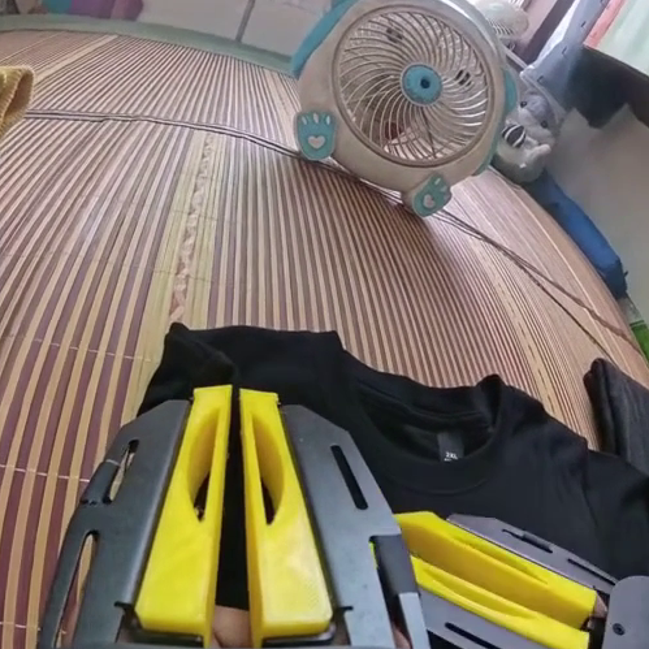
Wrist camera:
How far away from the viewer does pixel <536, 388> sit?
47.5 cm.
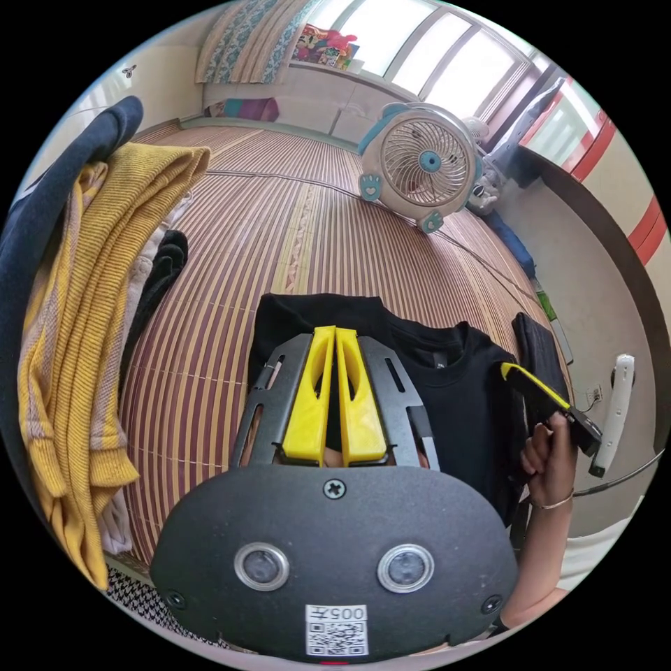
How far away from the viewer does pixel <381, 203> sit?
49.2 cm.
